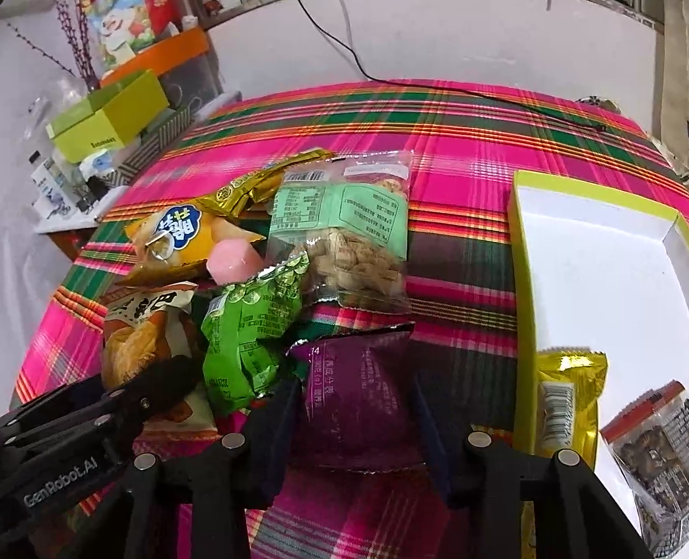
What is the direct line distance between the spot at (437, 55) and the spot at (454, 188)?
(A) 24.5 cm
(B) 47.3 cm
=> B
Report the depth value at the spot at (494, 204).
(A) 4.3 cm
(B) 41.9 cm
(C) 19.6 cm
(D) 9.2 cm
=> C
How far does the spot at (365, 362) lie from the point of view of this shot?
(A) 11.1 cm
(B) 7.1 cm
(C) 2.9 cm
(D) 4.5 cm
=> A
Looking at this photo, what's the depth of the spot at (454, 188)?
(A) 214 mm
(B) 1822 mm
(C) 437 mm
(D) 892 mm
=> A
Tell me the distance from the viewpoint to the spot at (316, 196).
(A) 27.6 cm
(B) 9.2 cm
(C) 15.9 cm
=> C
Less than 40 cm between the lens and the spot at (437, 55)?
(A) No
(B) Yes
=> A
